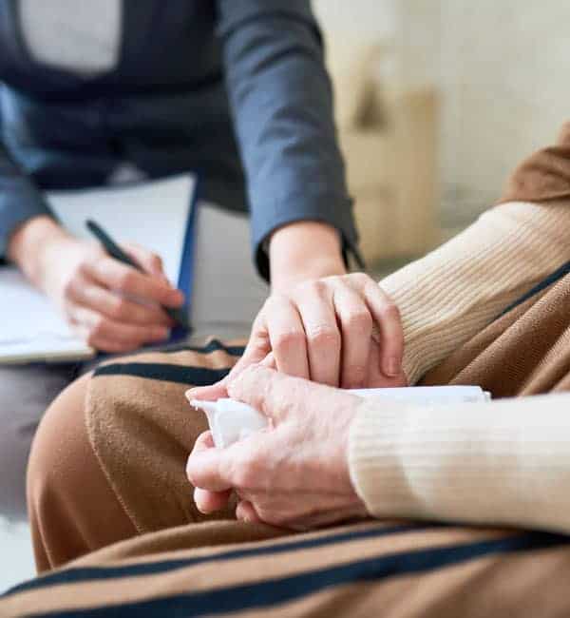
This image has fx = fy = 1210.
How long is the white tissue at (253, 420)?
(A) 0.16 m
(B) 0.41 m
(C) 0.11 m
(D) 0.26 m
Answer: (A)
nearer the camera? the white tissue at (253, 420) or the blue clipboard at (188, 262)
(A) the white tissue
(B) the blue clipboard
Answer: (A)
